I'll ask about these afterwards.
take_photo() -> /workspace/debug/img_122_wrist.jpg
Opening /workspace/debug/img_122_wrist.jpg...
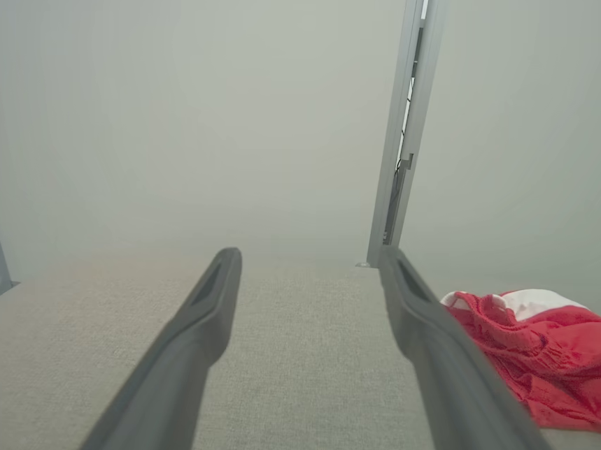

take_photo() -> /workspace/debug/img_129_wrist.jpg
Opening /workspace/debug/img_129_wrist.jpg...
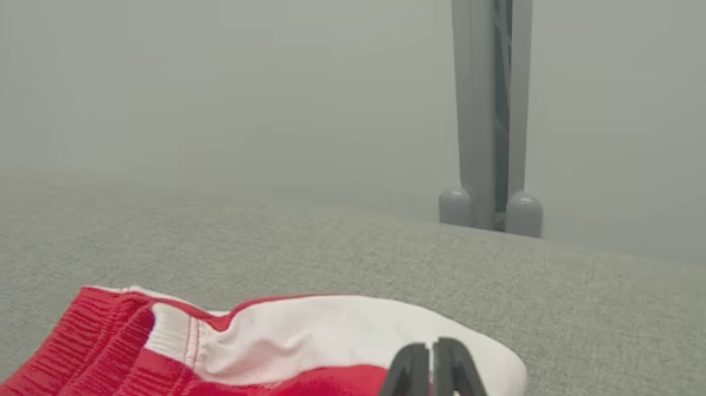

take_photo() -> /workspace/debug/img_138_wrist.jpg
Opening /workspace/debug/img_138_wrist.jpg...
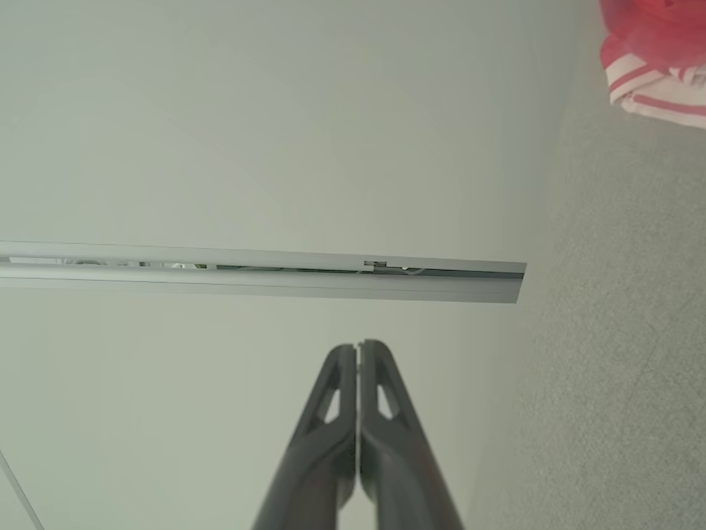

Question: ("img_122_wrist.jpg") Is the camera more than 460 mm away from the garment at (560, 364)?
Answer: nope

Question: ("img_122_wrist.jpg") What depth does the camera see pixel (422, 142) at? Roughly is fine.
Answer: 696 mm

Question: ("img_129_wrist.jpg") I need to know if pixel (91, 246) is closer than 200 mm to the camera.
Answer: nope

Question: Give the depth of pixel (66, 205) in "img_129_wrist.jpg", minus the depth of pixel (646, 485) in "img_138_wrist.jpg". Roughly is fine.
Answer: 240 mm

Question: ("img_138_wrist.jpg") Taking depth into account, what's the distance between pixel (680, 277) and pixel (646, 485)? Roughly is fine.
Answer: 86 mm

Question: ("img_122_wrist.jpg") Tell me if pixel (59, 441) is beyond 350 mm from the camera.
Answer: nope

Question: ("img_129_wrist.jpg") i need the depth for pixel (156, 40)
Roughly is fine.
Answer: 757 mm

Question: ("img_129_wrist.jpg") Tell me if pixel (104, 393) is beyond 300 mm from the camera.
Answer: nope

